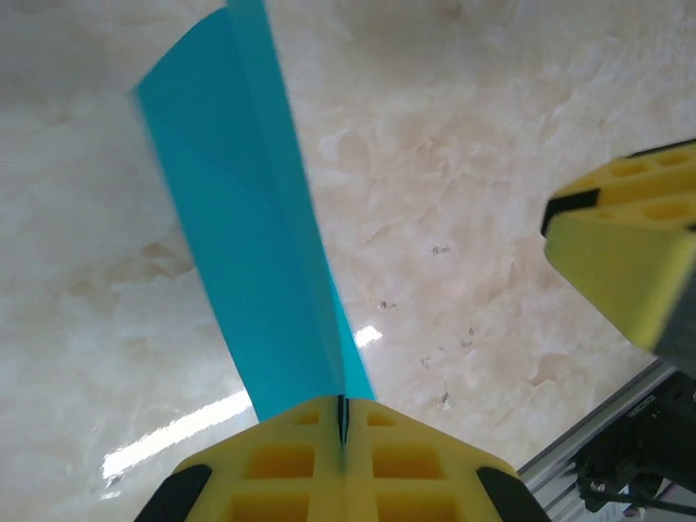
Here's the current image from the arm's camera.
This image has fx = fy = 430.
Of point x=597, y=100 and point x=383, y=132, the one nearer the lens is point x=383, y=132.
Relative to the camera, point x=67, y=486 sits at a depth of 209 mm.
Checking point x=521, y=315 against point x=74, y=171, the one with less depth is point x=74, y=171.
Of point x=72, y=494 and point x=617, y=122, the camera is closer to point x=72, y=494.
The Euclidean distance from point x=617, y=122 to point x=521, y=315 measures 187 mm.
